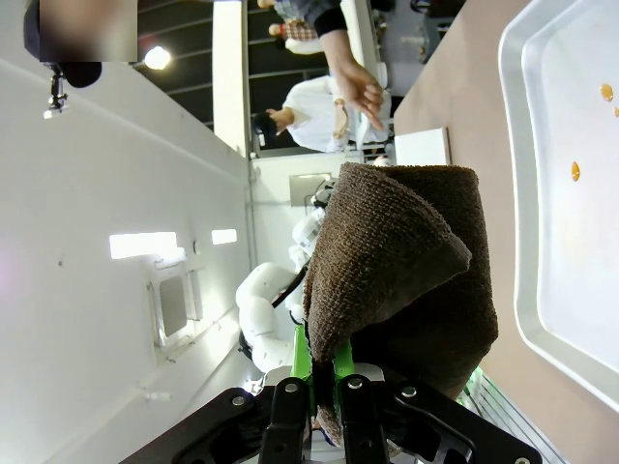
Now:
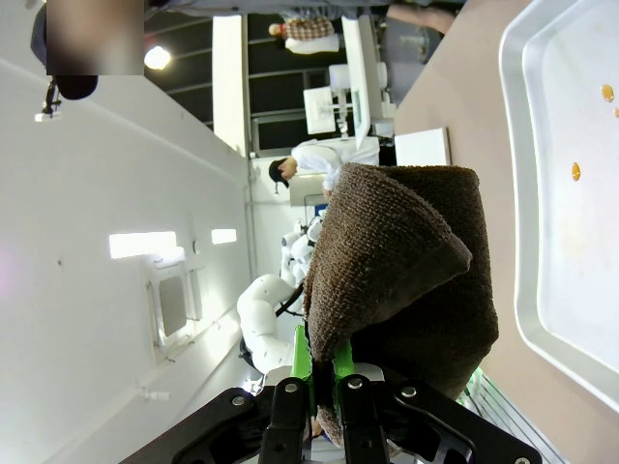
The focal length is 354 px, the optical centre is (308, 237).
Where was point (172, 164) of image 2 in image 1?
[172, 165]
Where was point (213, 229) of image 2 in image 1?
[213, 230]
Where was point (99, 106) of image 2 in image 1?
[98, 107]
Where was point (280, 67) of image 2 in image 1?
[281, 67]
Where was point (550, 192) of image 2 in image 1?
[550, 192]
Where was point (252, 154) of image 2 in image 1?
[253, 154]
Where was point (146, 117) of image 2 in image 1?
[146, 117]
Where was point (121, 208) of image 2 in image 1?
[121, 208]
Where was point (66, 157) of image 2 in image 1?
[66, 157]
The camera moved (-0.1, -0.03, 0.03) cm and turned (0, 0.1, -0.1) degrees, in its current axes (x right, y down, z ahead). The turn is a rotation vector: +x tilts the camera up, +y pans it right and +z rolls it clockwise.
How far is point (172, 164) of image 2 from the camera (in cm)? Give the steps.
Same point in image 1: (172, 165)
Lens distortion: too large to triangulate
Estimated depth ≈ 339.0 cm
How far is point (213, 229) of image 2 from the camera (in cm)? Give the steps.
Same point in image 1: (213, 230)
Lens distortion: small
With the camera's turn undone = (213, 230) rotated by (0, -0.1, 0.1) degrees = (212, 230)
Parallax in x = 212 - 213 = -1 px, too small to triangulate
Estimated depth ≈ 438.6 cm
